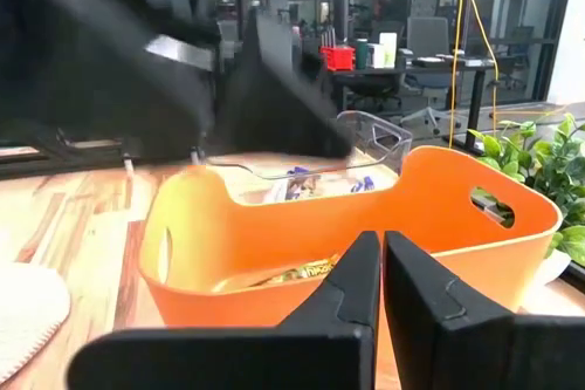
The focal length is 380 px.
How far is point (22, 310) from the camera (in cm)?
32.2
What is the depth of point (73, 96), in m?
0.10
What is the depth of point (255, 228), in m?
0.38
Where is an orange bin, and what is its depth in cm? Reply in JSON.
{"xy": [215, 239], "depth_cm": 35.1}
